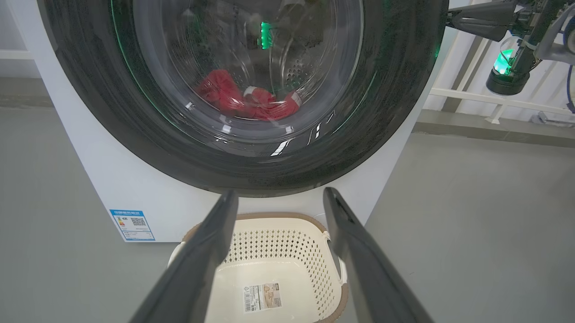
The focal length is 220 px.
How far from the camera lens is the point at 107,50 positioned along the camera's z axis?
26.6cm

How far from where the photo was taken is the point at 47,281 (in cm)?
41.3

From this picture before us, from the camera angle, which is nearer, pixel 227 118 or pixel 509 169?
pixel 227 118

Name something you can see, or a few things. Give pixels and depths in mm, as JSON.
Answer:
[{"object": "red clothes", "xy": [247, 96], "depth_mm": 422}, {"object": "washing machine", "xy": [112, 188], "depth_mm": 393}]

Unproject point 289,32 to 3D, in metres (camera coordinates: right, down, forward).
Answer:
(0.004, -0.200, 0.350)

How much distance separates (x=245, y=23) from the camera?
1.143 ft

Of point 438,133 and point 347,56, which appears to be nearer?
point 347,56

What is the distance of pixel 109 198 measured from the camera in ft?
1.33

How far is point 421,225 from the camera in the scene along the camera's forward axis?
658 millimetres

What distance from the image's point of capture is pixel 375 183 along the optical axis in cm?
46.1

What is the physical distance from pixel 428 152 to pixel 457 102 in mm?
622

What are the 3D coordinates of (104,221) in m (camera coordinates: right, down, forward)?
(-0.464, 0.164, 0.543)

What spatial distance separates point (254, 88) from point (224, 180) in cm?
18.4

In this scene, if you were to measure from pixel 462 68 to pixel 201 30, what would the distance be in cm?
148.5

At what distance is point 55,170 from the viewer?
0.66 metres

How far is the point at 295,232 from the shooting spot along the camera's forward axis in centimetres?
49.4

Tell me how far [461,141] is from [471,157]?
0.581 feet

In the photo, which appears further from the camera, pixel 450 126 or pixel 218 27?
pixel 450 126
